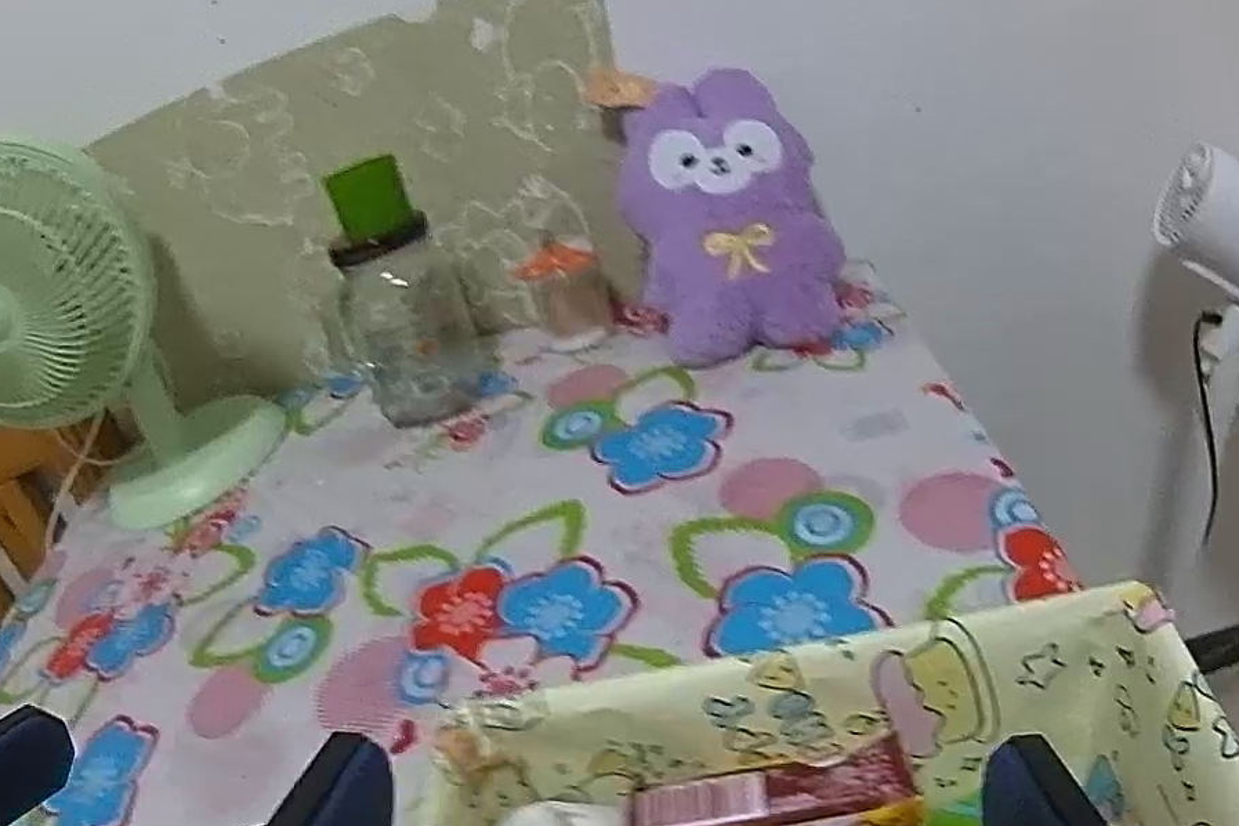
If you swept your gaze across the photo from one side edge to the other, which edge, right or left, should you start from to reach the green desk fan as early as possible? Answer: left
If you nudge a selection box from the purple plush bunny to the green desk fan on this image using arrow keys, do you press right or left? Answer: left
